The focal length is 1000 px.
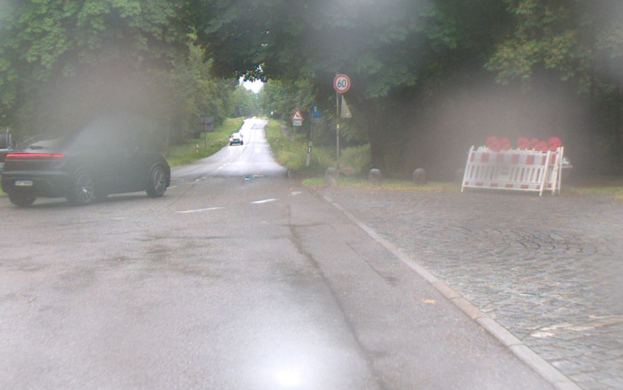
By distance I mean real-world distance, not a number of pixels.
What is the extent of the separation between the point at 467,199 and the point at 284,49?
15131 mm

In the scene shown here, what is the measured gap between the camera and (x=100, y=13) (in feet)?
108

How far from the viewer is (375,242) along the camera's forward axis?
1367 cm

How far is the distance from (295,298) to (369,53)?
26167 millimetres

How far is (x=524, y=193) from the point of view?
23.8 meters

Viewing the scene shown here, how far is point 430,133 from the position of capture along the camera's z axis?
56623mm

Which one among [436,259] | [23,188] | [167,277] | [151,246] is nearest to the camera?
[167,277]

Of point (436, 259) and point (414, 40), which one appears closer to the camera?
point (436, 259)

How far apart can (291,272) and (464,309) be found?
2721 millimetres

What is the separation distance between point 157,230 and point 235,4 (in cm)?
2233

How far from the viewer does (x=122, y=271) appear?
36.4ft

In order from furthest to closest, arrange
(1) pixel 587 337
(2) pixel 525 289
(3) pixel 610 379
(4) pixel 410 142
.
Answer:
1. (4) pixel 410 142
2. (2) pixel 525 289
3. (1) pixel 587 337
4. (3) pixel 610 379

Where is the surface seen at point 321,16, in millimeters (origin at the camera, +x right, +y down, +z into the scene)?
(378, -5951, 34701)

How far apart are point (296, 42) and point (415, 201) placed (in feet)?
48.9

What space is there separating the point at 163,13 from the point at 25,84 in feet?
18.3

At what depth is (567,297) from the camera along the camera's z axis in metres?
9.02

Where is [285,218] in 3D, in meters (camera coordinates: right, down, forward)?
(-0.47, 0.40, 18.04)

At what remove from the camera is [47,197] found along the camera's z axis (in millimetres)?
21371

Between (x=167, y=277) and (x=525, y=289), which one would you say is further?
(x=167, y=277)

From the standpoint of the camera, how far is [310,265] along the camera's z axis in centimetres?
1114

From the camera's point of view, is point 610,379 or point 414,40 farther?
point 414,40

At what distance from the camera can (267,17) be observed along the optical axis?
118 feet

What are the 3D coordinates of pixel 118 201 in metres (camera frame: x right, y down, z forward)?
(-4.42, 0.14, 22.80)
